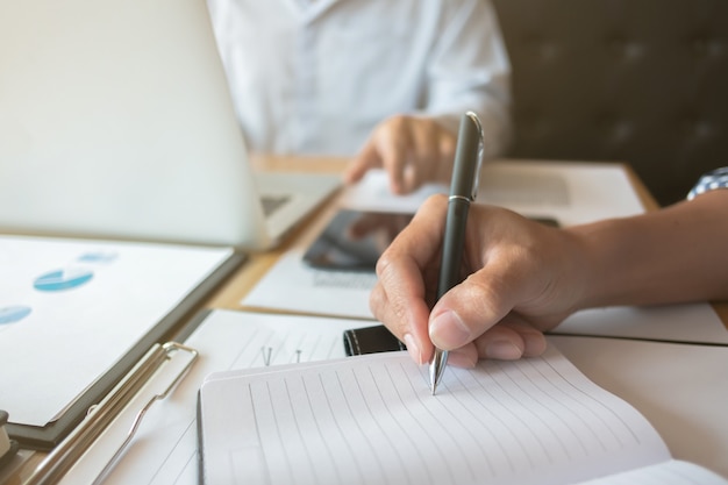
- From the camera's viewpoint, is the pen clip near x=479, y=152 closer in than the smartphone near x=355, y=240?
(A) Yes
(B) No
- (A) Yes
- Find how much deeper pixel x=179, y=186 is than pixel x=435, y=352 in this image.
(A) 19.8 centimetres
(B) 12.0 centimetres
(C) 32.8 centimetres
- (B) 12.0 centimetres
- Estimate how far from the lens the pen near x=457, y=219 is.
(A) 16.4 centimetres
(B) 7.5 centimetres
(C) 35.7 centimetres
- (C) 35.7 centimetres
